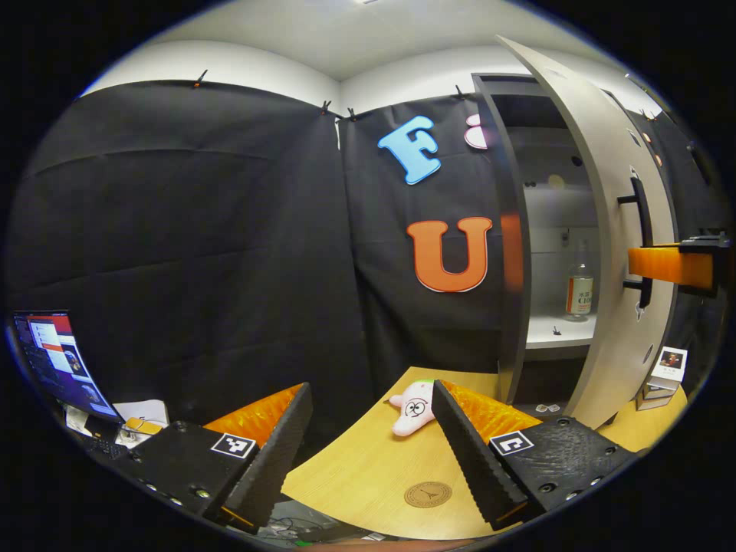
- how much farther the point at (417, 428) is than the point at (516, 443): 46.0 cm
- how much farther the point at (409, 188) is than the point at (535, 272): 40.2 cm
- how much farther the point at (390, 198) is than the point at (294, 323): 15.7 cm
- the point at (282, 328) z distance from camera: 83.5 cm
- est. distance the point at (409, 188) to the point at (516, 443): 105.5 cm
